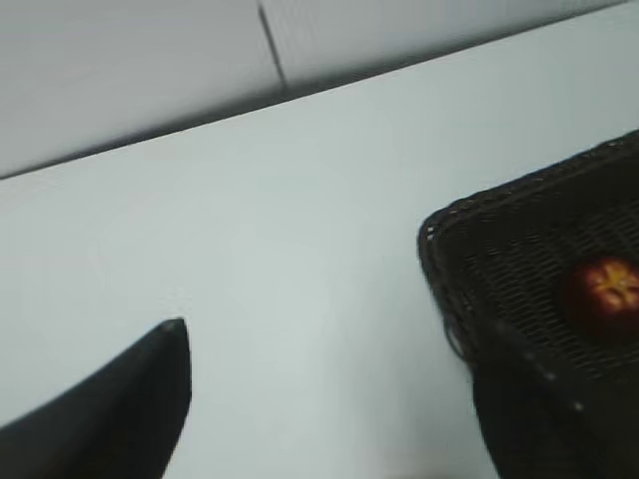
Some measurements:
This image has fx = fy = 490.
Q1. How far is the basket located at (469,225) beyond the apple located at (604,295) as seen from the camera?
A1. Looks like 0.059 metres.

Q2. how about the spot at (578,326), is it farther than 0.85 metres from the camera
True or false?
A2. False.

Q3. depth from camera for the spot at (4,133)
A3. It's roughly 0.506 metres from the lens.

Q4. Could you estimate how far the spot at (459,87) is from the camera?
A4. Somewhere near 0.505 metres.

